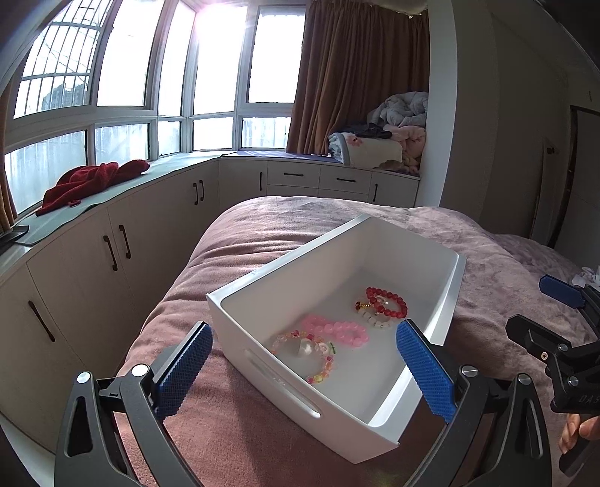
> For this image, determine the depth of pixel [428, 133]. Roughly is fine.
127 cm
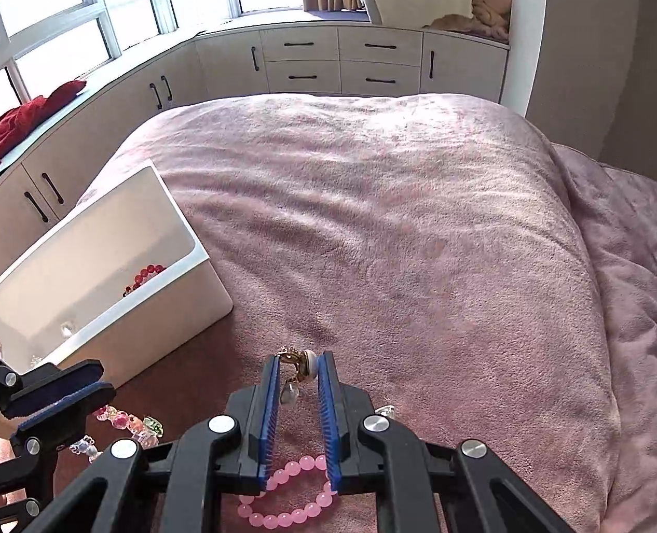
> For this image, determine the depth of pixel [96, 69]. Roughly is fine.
122 cm
